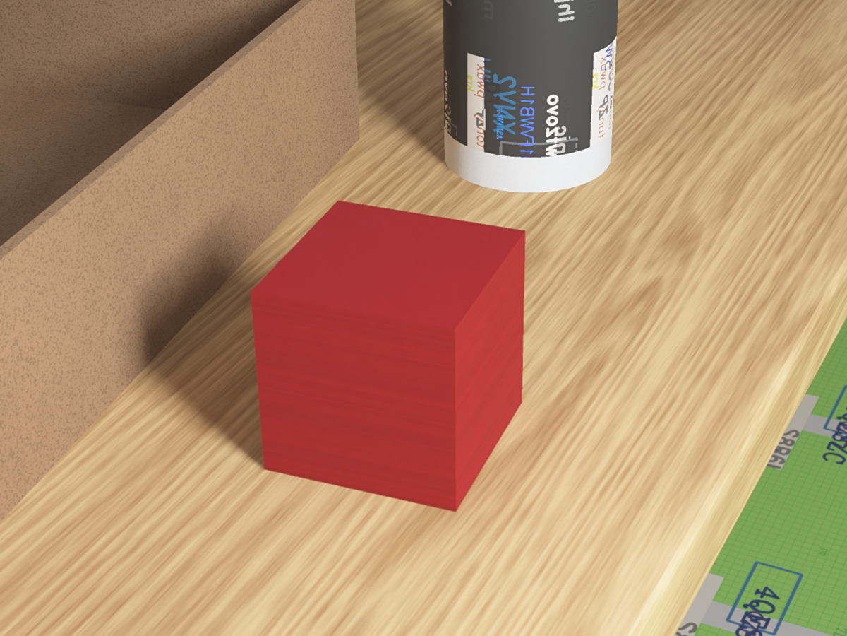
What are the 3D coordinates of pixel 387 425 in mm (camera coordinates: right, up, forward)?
(-10, -30, 468)

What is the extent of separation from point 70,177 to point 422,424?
0.260 m

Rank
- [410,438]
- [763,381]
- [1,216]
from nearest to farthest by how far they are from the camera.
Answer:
[410,438]
[763,381]
[1,216]

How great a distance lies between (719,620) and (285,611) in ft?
3.417

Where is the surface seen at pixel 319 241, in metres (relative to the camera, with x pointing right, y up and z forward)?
(-0.031, 0.023, 0.488)

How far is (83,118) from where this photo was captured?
2.343ft

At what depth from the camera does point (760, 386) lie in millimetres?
529

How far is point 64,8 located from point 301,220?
164 mm

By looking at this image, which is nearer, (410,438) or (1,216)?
(410,438)

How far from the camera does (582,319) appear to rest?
0.567m

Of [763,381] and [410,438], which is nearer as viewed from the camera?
[410,438]

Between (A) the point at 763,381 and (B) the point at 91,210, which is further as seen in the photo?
(A) the point at 763,381

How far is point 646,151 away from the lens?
68.4 cm

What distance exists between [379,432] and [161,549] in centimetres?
6.9

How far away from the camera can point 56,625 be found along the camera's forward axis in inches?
17.11

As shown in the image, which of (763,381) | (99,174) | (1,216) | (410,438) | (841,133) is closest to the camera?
(410,438)

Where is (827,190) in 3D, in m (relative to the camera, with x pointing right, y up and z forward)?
(0.159, 0.050, 0.650)

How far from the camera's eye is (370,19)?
82.3 cm

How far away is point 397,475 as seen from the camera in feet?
1.560

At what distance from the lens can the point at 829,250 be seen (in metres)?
0.608

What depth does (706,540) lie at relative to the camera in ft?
1.579

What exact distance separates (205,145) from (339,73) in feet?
0.393

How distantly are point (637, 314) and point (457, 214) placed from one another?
98 millimetres
